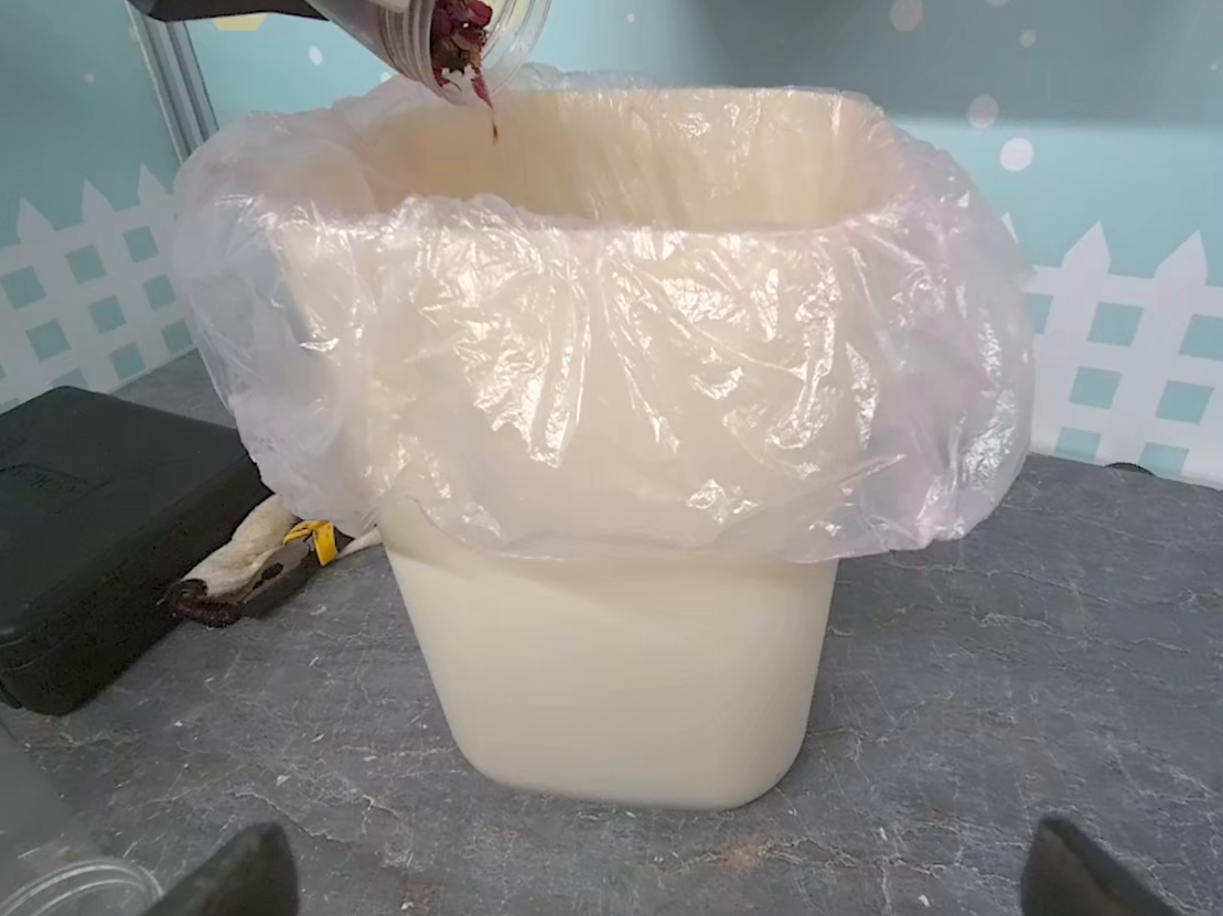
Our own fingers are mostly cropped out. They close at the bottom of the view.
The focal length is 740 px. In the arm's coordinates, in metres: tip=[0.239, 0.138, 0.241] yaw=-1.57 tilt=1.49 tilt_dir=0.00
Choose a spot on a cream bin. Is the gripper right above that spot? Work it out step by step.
Cream bin: pixel (615, 666)
Where the gripper would land: below the image
Error right in the image ≈ -0.023 m
Error up in the image ≈ 0.150 m
Image right, in the arm's axes = (cos(yaw), sin(yaw)) = (cos(-1.57), sin(-1.57)) = (0.001, -1.000)
Image up, in the arm's axes = (-sin(yaw), cos(yaw)) = (1.000, 0.001)
Move = error right × image right + error up × image up = -0.023 × (0.001, -1.000) + 0.150 × (1.000, 0.001) = (0.150, 0.023) m
Goal = tip + move = (0.239, 0.138) + (0.150, 0.023) = (0.389, 0.161) m
Distance to move = √(0.150² + 0.023²) = 0.152 m
Lined up (within 0.02 m)? 0.152 ≥ 0.02, so no
